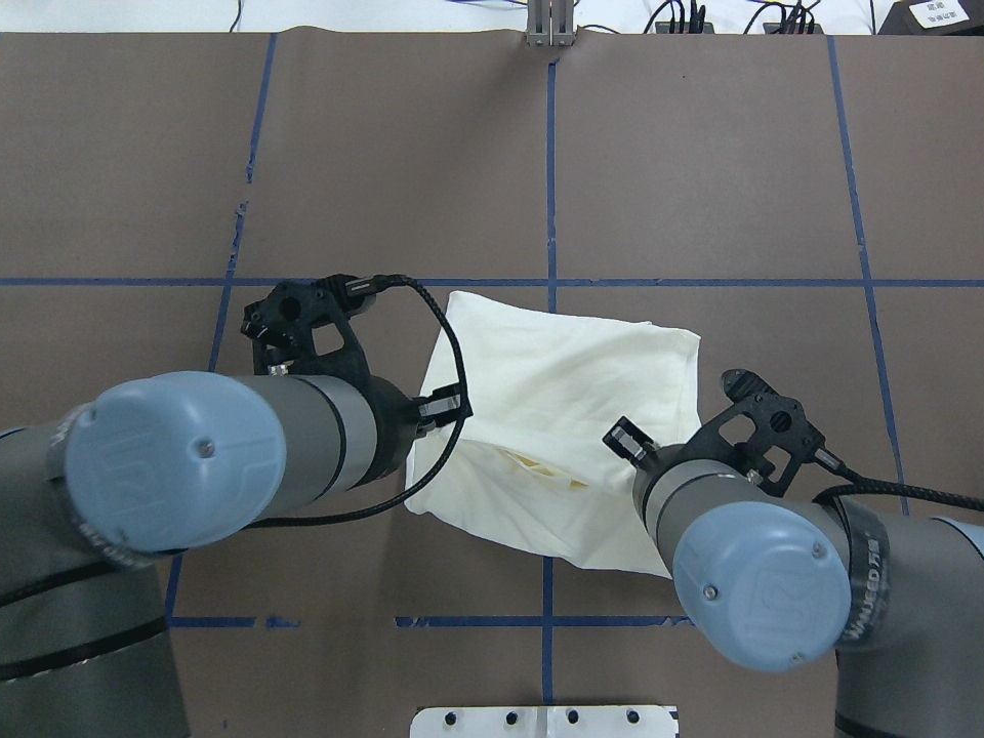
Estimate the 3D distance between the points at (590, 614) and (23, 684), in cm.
52.9
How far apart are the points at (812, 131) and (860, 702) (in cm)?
81.3
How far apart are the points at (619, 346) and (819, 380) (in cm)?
24.6
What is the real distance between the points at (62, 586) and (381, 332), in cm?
56.5
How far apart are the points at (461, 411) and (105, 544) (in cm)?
24.1
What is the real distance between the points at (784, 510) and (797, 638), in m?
0.060
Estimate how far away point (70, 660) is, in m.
0.327
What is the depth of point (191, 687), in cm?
73.1
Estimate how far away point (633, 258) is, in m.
0.913
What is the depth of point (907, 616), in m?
0.358
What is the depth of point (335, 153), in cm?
97.1
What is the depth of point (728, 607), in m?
0.332
